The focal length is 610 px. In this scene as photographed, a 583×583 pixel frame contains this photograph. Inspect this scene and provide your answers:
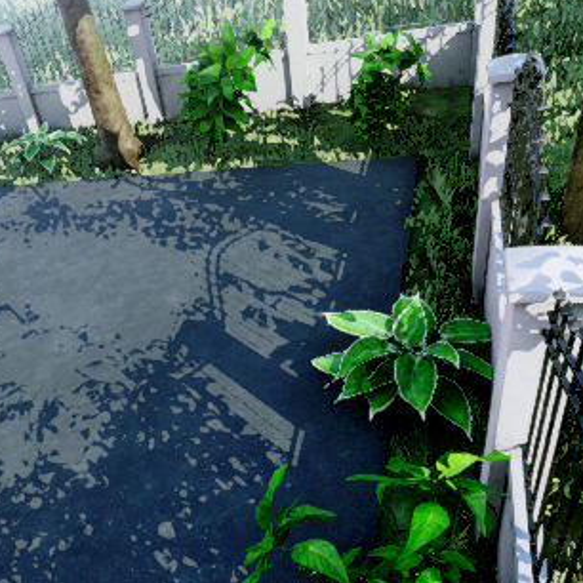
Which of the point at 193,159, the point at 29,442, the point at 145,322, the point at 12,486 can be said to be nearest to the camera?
the point at 12,486

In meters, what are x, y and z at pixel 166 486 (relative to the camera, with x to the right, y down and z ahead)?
(-1.22, 1.91, 5.65)

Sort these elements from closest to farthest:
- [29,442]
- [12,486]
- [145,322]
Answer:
[12,486] → [29,442] → [145,322]

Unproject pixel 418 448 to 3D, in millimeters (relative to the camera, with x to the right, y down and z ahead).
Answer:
(1129, 1492, 5912)

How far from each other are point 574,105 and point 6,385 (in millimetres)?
9402

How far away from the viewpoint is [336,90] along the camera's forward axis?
13.3 m

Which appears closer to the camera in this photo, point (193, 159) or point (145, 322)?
point (145, 322)

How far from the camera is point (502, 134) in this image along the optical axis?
21.1 ft

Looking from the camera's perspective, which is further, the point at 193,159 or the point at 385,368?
the point at 193,159

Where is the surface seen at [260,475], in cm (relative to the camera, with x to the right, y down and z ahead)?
(-32, 176, 571)

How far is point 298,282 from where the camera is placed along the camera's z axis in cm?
831

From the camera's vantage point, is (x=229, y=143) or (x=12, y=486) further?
(x=229, y=143)

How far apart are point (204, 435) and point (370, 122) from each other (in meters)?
6.74

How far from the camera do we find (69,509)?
5487mm

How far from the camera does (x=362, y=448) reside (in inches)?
232

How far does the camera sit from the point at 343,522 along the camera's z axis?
5.23m

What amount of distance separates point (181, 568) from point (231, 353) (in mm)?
2834

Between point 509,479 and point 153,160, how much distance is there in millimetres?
10267

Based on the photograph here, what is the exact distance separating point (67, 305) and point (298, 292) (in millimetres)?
3330

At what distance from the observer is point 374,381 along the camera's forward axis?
5950mm

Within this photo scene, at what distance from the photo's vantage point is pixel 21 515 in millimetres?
5460

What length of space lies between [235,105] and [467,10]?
6623mm

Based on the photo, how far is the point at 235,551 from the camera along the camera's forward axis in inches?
199
